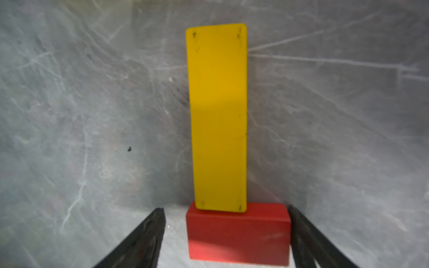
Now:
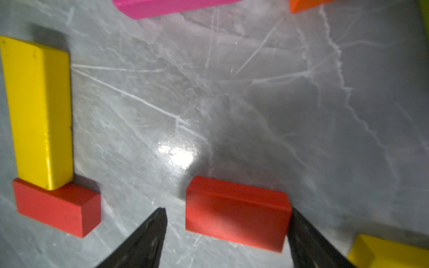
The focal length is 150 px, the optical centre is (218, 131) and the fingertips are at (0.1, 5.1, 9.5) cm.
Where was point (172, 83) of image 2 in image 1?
[391, 25]
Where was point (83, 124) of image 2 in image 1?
[261, 119]
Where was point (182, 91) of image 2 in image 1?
[405, 31]
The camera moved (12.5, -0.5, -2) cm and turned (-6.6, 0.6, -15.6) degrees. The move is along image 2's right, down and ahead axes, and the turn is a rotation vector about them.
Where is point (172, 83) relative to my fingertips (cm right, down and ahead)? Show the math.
Same point in image 1: (391, 25)
Lens distortion: small
With the camera's turn undone = (391, 25) rotated by (6.6, -0.6, 15.6) degrees = (426, 54)
Shift in x = 426 − 172 = 254 px
Pixels from centre = 426 − 218 = 208 px
Depth = (focal length × move right − pixels from centre × move ahead) ÷ shift = (150 × 12.5 − 208 × (-2)) ÷ 254 = (1875 − (-416)) ÷ 254 = 2291 ÷ 254 = 9.0 cm
Right of the camera ≈ -2.8 cm
Down from the camera ≈ -2.7 cm
From the fingertips = (right, down, depth) − fingertips = (-2.8, -2.7, 9.0) − (0.1, 5.1, 9.5) = (-2.9, -7.8, -0.5) cm
Would closing now pinch that exact spot? no
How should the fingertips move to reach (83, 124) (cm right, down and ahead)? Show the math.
Same point in image 1: (261, 119)
Lens distortion: small
With the camera's turn undone = (261, 119) rotated by (6.6, -0.6, 15.6) degrees = (264, 114)
Shift in x = 264 − 83 = 181 px
Pixels from centre = 264 − 218 = 46 px
Depth = (focal length × move right − pixels from centre × move ahead) ÷ shift = (150 × 12.5 − 46 × (-2)) ÷ 181 = (1875 − (-92)) ÷ 181 = 1967 ÷ 181 = 10.9 cm
Right of the camera = (x − centre x) × depth ÷ focal length = (83 − 218) × 10.9 ÷ 150 = -9.8 cm
Down from the camera = (y − centre y) × depth ÷ focal length = (124 − 131) × 10.9 ÷ 150 = -0.5 cm
From the fingertips = (right, down, depth) − fingertips = (-9.8, -0.5, 10.9) − (0.1, 5.1, 9.5) = (-9.9, -5.6, 1.4) cm
Would closing now pinch that exact spot? no
